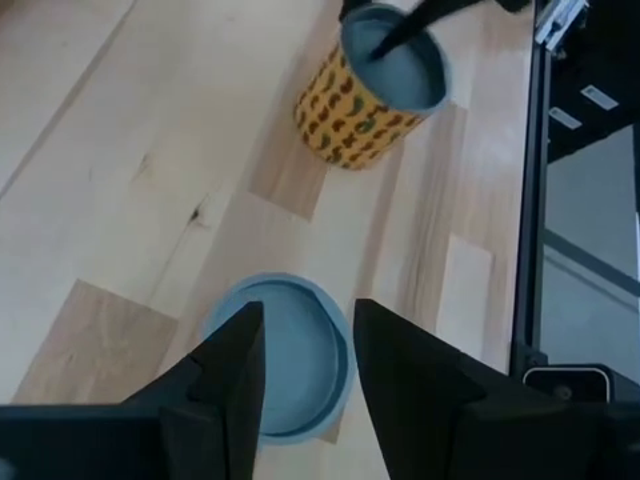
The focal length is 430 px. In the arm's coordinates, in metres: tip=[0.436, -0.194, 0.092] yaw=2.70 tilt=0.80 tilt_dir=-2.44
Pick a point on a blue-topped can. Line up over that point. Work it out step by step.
Blue-topped can: pixel (286, 350)
Going straight down, the gripper lands at: (210, 358)
Error right in the picture ≈ 0.025 m
Error up in the picture ≈ 0.002 m
Picture right, in the arm's axes = (cos(yaw), sin(yaw)) = (cos(2.70), sin(2.70)) = (-0.904, 0.427)
Picture up, in the arm's axes = (-sin(yaw), cos(yaw)) = (-0.427, -0.904)
Move = error right * picture right + error up * picture up = 0.025 * (-0.904, 0.427) + 0.002 * (-0.427, -0.904) = (-0.023, 0.009) m
Target = tip + move = (0.436, -0.194) + (-0.023, 0.009) = (0.413, -0.185) m
Length of the move = sqrt((-0.023)^2 + 0.009^2) = 0.025 m
Lined up before the move (within 0.02 m)? 0.025 >= 0.02, so no
